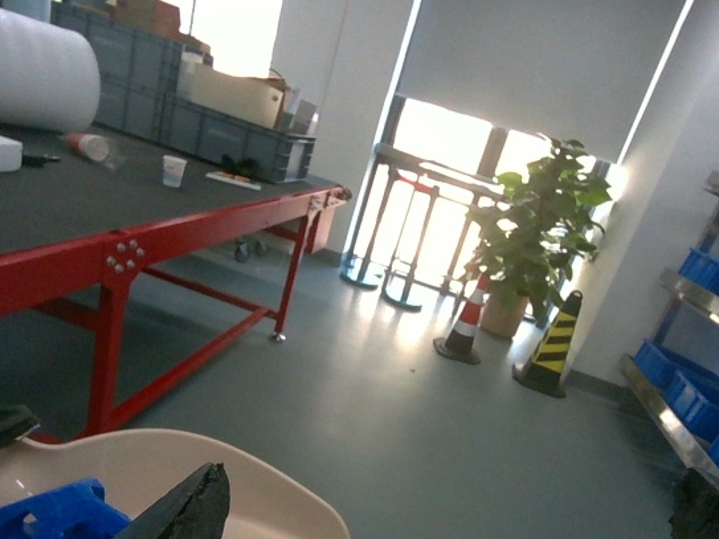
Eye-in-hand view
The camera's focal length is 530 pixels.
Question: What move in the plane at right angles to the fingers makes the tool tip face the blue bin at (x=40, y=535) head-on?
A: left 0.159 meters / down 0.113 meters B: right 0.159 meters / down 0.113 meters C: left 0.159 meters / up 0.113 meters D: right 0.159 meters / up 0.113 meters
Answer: A

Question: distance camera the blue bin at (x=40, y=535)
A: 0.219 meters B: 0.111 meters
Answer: A

